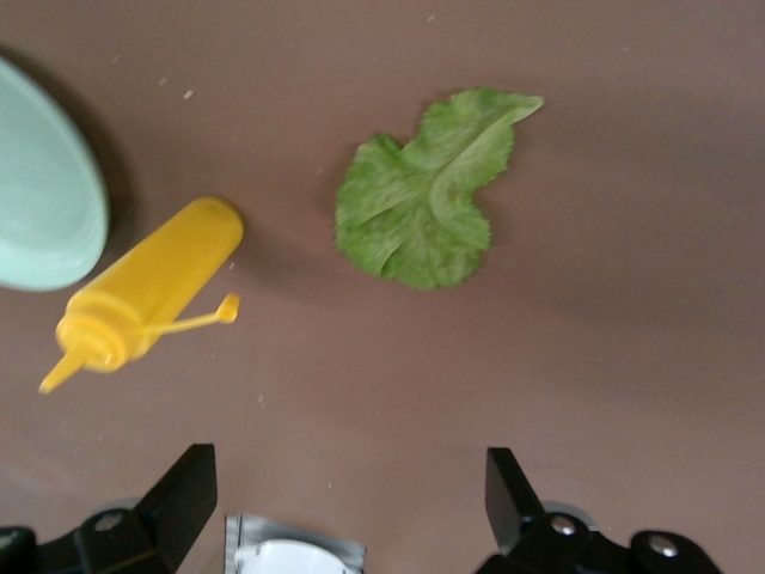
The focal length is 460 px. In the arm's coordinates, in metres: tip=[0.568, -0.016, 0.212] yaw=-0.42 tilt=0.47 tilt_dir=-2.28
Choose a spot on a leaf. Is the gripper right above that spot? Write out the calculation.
Leaf: pixel (410, 224)
Going straight down, the gripper lands at: (406, 220)
Error right in the picture ≈ 0.003 m
Error up in the picture ≈ -0.003 m
Picture right, in the arm's axes = (cos(yaw), sin(yaw)) = (cos(-0.42), sin(-0.42)) = (0.913, -0.408)
Picture up, in the arm's axes = (-sin(yaw), cos(yaw)) = (0.408, 0.913)
Move = error right × picture right + error up × picture up = 0.003 × (0.913, -0.408) + (-0.003) × (0.408, 0.913) = (0.002, -0.004) m
Target = tip + move = (0.568, -0.016) + (0.002, -0.004) = (0.570, -0.020) m
Length of the move = √(0.002² + (-0.004)²) = 0.004 m
Lined up (within 0.02 m)? 0.004 < 0.02, so yes
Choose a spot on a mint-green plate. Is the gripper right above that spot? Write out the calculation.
Mint-green plate: pixel (54, 212)
Going straight down, the gripper lands at: (406, 220)
Error right in the picture ≈ -0.290 m
Error up in the picture ≈ -0.009 m
Picture right, in the arm's axes = (cos(yaw), sin(yaw)) = (cos(-0.42), sin(-0.42)) = (0.913, -0.408)
Picture up, in the arm's axes = (-sin(yaw), cos(yaw)) = (0.408, 0.913)
Move = error right × picture right + error up × picture up = -0.290 × (0.913, -0.408) + (-0.009) × (0.408, 0.913) = (-0.268, 0.110) m
Target = tip + move = (0.568, -0.016) + (-0.268, 0.110) = (0.300, 0.094) m
Length of the move = √((-0.268)² + 0.110²) = 0.290 m
Lined up (within 0.02 m)? 0.290 ≥ 0.02, so no
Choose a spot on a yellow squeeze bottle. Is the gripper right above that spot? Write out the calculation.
Yellow squeeze bottle: pixel (117, 316)
Going straight down, the gripper lands at: (406, 220)
Error right in the picture ≈ -0.143 m
Error up in the picture ≈ -0.005 m
Picture right, in the arm's axes = (cos(yaw), sin(yaw)) = (cos(-0.42), sin(-0.42)) = (0.913, -0.408)
Picture up, in the arm's axes = (-sin(yaw), cos(yaw)) = (0.408, 0.913)
Move = error right × picture right + error up × picture up = -0.143 × (0.913, -0.408) + (-0.005) × (0.408, 0.913) = (-0.133, 0.054) m
Target = tip + move = (0.568, -0.016) + (-0.133, 0.054) = (0.435, 0.038) m
Length of the move = √((-0.133)² + 0.054²) = 0.144 m
Lined up (within 0.02 m)? 0.144 ≥ 0.02, so no
